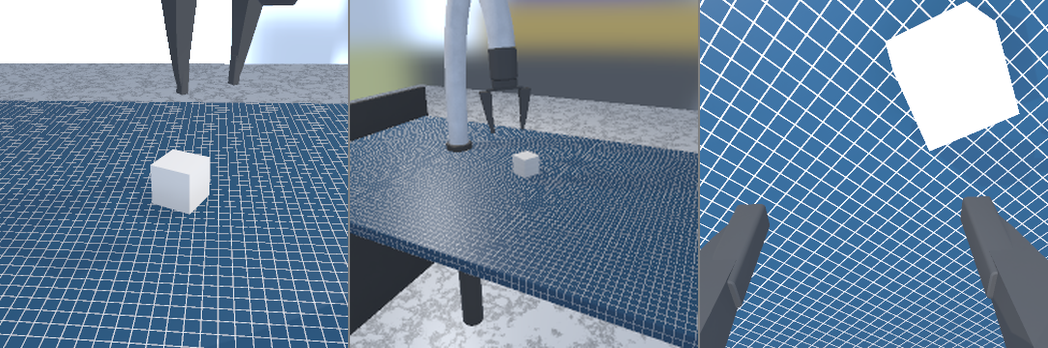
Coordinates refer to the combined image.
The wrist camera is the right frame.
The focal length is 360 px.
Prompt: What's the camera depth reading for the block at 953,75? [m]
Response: 0.19

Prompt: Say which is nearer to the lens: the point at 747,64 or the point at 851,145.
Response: point at 747,64

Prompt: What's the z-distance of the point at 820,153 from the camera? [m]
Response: 0.28

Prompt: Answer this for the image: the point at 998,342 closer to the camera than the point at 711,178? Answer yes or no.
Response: no

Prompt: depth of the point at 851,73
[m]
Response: 0.24

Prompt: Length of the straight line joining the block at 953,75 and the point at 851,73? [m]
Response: 0.08

